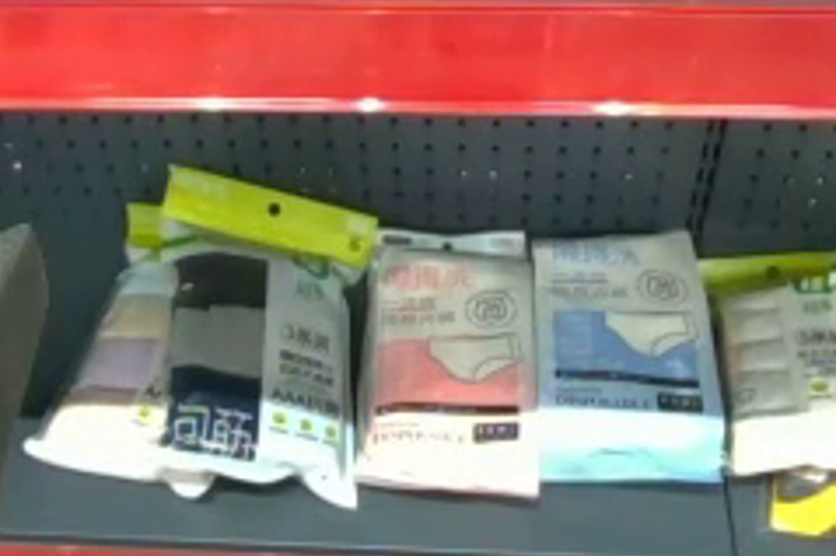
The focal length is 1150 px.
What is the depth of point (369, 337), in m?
0.806
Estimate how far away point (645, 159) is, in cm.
83.2
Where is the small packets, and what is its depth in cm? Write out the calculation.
Position in the image: (445, 361)
Endpoints: (369, 367), (533, 367)
Size in pixels = 533 - 369 = 164 px
True size: about 11.1 cm
Depth = focal length * true size / size in pixels = 1150 * 11.1 / 164 = 77.8 cm
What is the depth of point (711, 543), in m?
0.732
